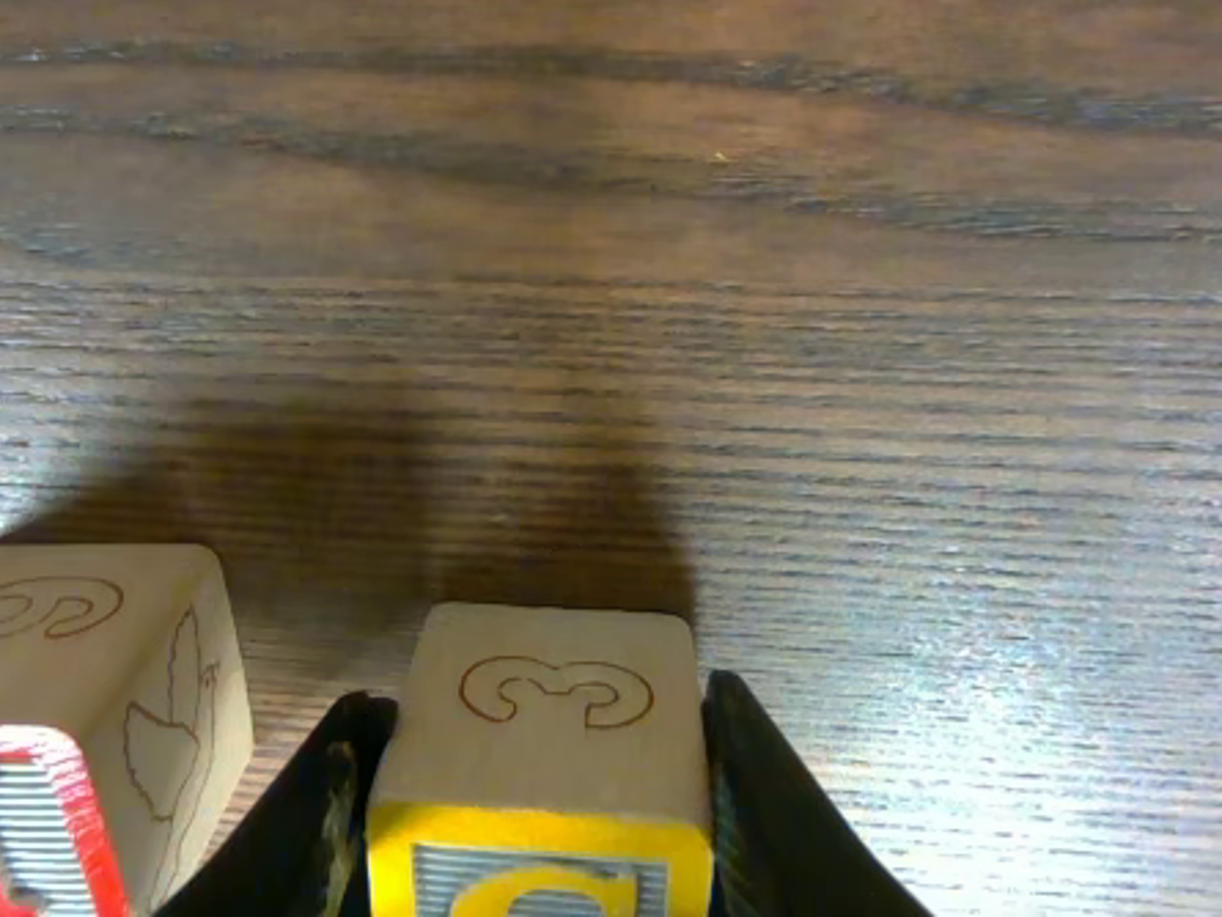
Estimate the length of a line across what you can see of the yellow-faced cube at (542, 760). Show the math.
True span ≈ 2.9 cm
Edge pixels: (383, 760), (704, 760)
Span in the image = 704 − 383 = 321 px
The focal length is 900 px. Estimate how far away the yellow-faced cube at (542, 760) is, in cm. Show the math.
Distance from the camera = focal length × true span / span in the image = 900 × 2.9 / 321 = 8.1 cm
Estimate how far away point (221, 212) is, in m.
0.09
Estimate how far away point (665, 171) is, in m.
0.08
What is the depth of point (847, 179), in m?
0.08
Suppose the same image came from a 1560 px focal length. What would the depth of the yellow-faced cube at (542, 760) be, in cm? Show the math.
Distance from the camera = focal length × true span / span in the image = 1560 × 2.9 / 321 = 14.1 cm
